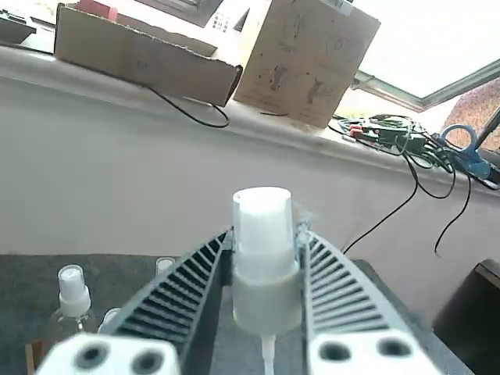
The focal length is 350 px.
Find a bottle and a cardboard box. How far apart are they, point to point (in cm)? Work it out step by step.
Bottle: pixel (73, 318), depth ~ 28.9 cm
Cardboard box: pixel (302, 47), depth ~ 50.3 cm
Difference in the image plane ~ 37.6 cm
Depth difference = 50.3 - 28.9 = 21.4 cm
Straight-line distance = sqrt(difference in the image plane**2 + depth difference**2) = sqrt(37.6**2 + 21.4**2) = 43.3 cm
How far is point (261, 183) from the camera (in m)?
0.57
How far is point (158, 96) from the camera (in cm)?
38.7
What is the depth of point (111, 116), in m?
0.42
